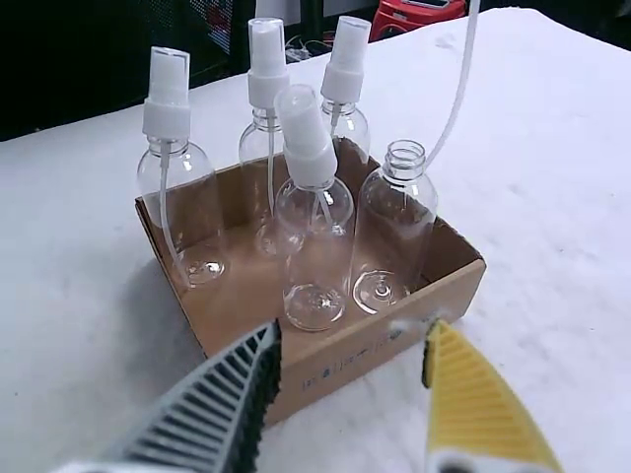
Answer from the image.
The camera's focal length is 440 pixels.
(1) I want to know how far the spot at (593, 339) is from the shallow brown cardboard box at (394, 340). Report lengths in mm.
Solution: 134 millimeters.
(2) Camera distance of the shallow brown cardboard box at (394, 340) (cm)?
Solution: 25.5 centimeters.
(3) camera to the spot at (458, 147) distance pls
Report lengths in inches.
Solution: 16.9 inches.
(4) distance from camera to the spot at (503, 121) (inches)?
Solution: 18.1 inches.
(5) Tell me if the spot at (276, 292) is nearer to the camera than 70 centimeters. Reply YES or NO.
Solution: YES.
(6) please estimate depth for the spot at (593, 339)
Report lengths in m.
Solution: 0.283 meters.
